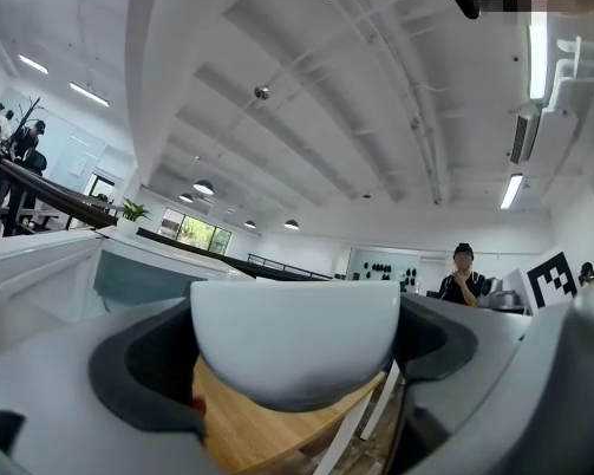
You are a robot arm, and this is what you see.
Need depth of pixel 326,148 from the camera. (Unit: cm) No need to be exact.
Estimated at 353 centimeters.
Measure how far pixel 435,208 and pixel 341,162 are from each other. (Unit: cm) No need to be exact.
That's roughly 276 centimeters.
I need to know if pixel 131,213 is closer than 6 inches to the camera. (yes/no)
no
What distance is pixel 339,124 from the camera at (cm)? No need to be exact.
Somewhere near 262 centimeters.
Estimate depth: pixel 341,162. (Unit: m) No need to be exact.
Estimated at 3.88 meters.
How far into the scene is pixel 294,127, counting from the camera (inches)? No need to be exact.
Somewhere near 123 inches.
